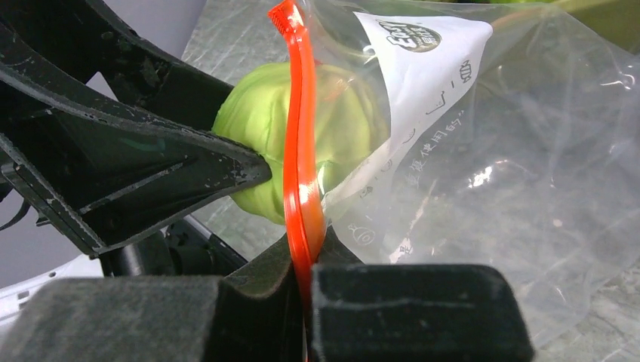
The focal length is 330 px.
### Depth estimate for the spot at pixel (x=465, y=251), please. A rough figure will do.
33 centimeters

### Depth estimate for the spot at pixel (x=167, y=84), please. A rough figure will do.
19 centimeters

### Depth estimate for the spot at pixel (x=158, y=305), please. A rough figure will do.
3 centimeters

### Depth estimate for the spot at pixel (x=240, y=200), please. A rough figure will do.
17 centimeters

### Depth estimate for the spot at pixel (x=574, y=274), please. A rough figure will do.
29 centimeters

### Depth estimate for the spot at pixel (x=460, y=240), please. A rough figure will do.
34 centimeters

